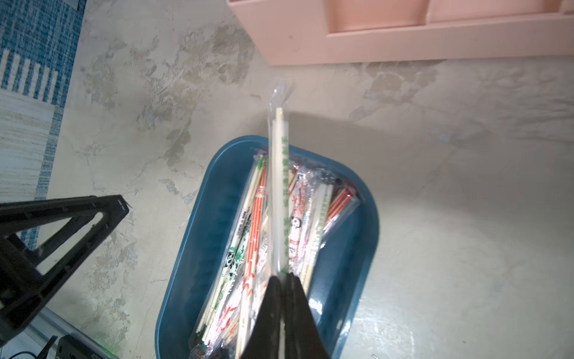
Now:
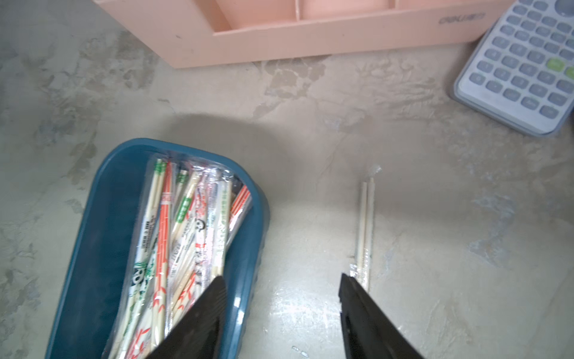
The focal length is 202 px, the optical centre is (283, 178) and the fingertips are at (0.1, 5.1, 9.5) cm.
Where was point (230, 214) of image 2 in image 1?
[327, 217]
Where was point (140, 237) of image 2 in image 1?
[236, 225]
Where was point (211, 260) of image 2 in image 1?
[303, 258]
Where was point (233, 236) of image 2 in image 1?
[327, 238]
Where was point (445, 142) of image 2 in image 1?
out of view
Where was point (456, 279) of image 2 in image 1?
out of view
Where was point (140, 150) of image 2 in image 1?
[250, 146]
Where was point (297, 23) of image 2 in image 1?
[425, 27]
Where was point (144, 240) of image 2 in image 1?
[239, 228]
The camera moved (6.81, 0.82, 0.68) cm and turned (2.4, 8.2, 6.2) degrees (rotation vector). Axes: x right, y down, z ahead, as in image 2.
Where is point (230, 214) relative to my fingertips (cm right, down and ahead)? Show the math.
Match in image 1: (327, 217)
Lens distortion: small
Without the rotation = (327, 217) rotated by (-2.4, -8.2, -6.2) degrees = (302, 222)
Parallax in x = 302 - 230 = 72 px
Pixels from centre = 302 - 283 = 19 px
Depth = (focal length * move right - pixels from centre * move ahead) / parallax = (202 * 6.81 - 19 * 0.68) / 72 = (1375.62 - 12.92) / 72 = 1362.7 / 72 = 18.9 cm
Right of the camera ≈ -5.0 cm
Down from the camera ≈ 3.2 cm
Offset = (right, down, depth) - fingertips = (-5.0, 3.2, 18.9) - (0.1, 5.1, 9.5) = (-5.1, -1.9, 9.4) cm
Would closing now pinch that exact spot? no
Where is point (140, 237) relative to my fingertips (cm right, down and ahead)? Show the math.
Match in image 1: (236, 225)
Lens distortion: small
Without the rotation = (236, 225) rotated by (-2.4, -8.2, -6.2) degrees = (210, 243)
Parallax in x = 210 - 140 = 70 px
Pixels from centre = 210 - 283 = -73 px
Depth = (focal length * move right - pixels from centre * move ahead) / parallax = (202 * 6.81 - (-73) * 0.68) / 70 = (1375.62 - (-49.64)) / 70 = 1425.26 / 70 = 20.4 cm
Right of the camera ≈ -14.5 cm
Down from the camera ≈ 5.6 cm
Offset = (right, down, depth) - fingertips = (-14.5, 5.6, 20.4) - (0.1, 5.1, 9.5) = (-14.6, 0.5, 10.9) cm
Would closing now pinch that exact spot? no
